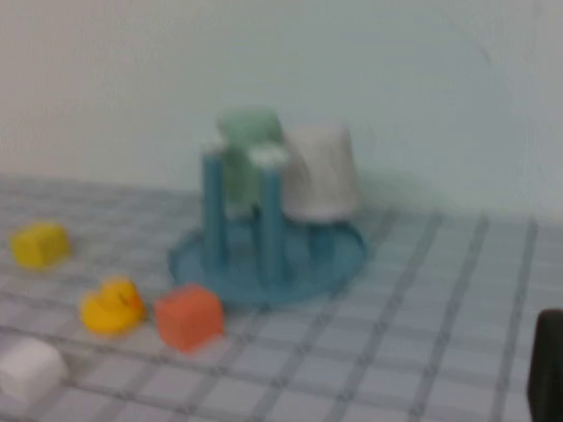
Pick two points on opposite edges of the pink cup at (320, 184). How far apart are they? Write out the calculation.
Physical size ≈ 7.7 cm
Opposite edges: (320, 124), (320, 222)
Size in pixels = 222 − 124 = 98 px
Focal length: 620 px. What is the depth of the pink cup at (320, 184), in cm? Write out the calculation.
Distance from the camera = focal length × physical size ÷ size in pixels = 620 × 7.7 ÷ 98 = 48.7 cm
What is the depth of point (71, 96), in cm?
65.9
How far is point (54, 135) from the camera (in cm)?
68.6
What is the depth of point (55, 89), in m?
0.661
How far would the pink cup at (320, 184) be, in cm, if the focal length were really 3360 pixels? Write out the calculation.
Distance from the camera = focal length × physical size ÷ size in pixels = 3360 × 7.7 ÷ 98 = 264.0 cm
